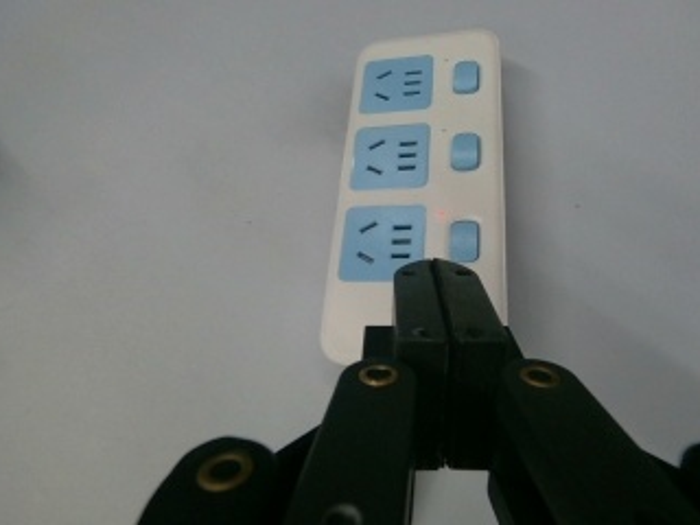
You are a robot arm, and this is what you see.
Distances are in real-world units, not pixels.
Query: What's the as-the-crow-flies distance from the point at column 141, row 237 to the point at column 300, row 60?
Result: My estimate is 14.1 centimeters.
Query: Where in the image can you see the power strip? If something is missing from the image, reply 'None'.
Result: column 416, row 182
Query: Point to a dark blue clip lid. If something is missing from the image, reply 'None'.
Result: None
